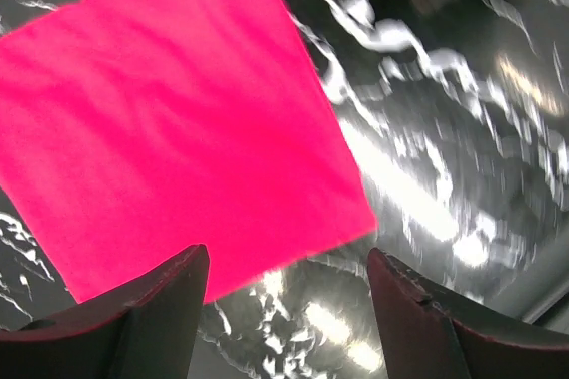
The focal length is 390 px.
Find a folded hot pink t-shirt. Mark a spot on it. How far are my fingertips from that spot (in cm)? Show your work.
Where the fingertips would meet: pixel (287, 260), depth ≈ 14.9 cm
Folded hot pink t-shirt: pixel (170, 125), depth ≈ 24.6 cm
Forward = object depth − fingertip depth = 24.6 − 14.9 = 9.7 cm
Right of the fingertips ≈ -7.5 cm
Down from the fingertips ≈ -7.2 cm
Straight-line distance = √(forward² + right² + down²) = √(9.7² + (-7.5)² + (-7.2)²) = 14.2 cm
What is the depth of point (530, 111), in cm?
25.2
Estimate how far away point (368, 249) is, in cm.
27.2
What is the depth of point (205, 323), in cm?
28.7
